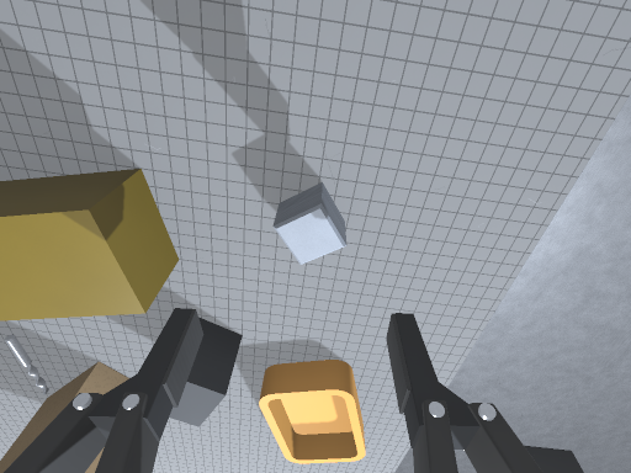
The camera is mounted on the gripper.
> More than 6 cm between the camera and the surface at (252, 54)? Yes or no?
yes
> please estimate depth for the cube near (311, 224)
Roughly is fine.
15 cm
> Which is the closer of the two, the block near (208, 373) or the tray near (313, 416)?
the block
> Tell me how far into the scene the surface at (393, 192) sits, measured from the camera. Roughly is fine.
17 cm
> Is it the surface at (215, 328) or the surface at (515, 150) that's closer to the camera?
the surface at (515, 150)
